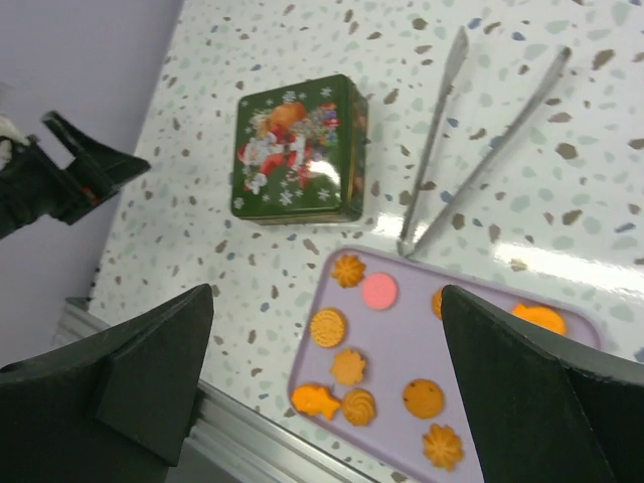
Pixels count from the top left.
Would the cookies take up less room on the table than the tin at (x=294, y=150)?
Yes.
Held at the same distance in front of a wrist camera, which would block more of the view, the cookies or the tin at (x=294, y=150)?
The tin.
